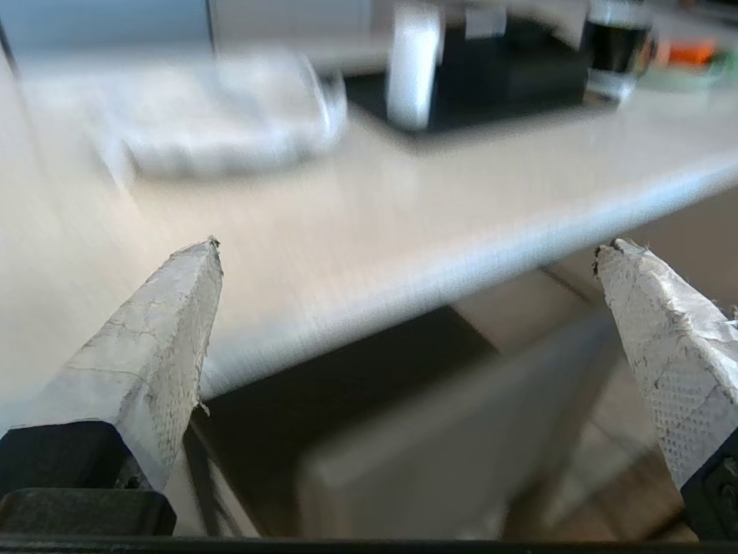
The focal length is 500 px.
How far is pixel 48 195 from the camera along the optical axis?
0.349 meters

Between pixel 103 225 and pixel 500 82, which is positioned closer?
pixel 103 225

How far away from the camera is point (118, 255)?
11.71 inches

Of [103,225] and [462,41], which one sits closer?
[103,225]

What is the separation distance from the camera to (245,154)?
0.396 meters

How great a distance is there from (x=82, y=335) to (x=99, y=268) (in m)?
0.057

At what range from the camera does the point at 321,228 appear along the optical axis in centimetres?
33.9

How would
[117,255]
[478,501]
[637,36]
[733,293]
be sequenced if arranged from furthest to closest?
1. [733,293]
2. [637,36]
3. [478,501]
4. [117,255]

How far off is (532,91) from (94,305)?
21.19 inches

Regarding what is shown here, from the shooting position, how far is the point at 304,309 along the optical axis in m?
0.276

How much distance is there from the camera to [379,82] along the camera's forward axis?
606mm

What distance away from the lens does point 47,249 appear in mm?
298

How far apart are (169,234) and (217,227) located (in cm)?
3.0

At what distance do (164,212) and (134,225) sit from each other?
2.3 centimetres

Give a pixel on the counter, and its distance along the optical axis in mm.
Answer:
[336,222], 346 mm

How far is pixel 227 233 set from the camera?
12.83 inches

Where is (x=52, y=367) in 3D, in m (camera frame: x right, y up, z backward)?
(-0.145, -0.041, -0.226)

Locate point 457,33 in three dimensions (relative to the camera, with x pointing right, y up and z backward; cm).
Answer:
(11.0, 30.3, -62.5)
